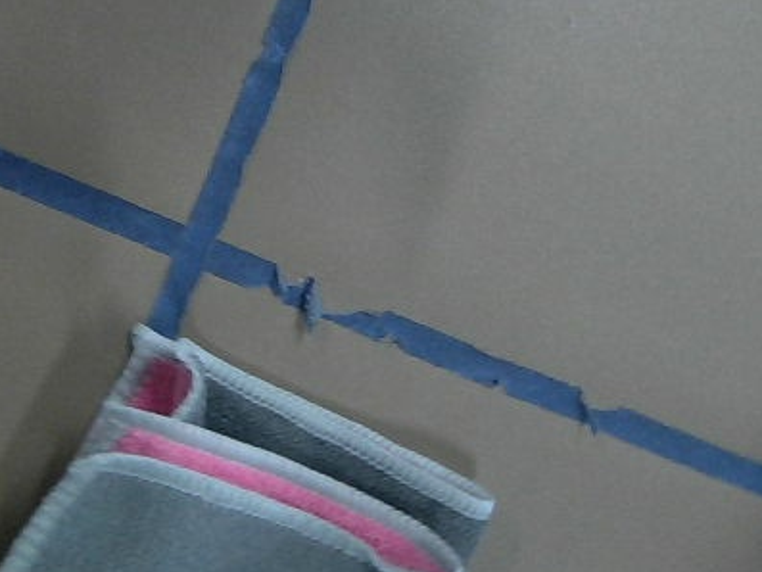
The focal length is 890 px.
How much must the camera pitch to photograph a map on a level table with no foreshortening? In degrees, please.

About 10 degrees

